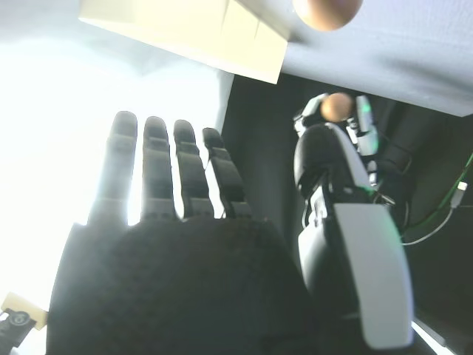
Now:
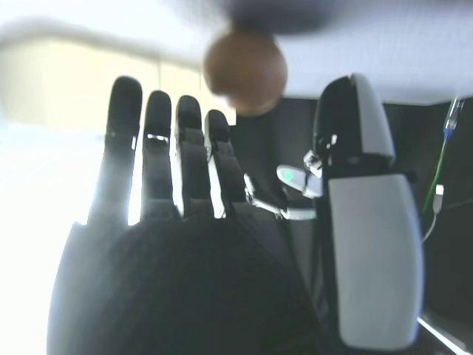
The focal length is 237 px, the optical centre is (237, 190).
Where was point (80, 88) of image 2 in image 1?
out of view
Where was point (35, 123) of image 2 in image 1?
[108, 15]
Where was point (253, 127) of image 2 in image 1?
[281, 107]
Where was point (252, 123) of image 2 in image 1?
[281, 102]
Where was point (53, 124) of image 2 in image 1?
[127, 16]
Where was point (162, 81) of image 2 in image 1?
[226, 11]
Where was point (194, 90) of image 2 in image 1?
[249, 33]
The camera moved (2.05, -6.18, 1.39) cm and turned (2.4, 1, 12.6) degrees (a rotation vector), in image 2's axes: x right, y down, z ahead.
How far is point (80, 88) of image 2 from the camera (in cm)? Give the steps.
In image 1: out of view, so can't triangulate
Depth ≈ 17.8 cm
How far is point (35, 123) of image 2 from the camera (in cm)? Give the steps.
In image 1: (108, 15)
Lens distortion: too large to triangulate
Depth ≈ 18.9 cm
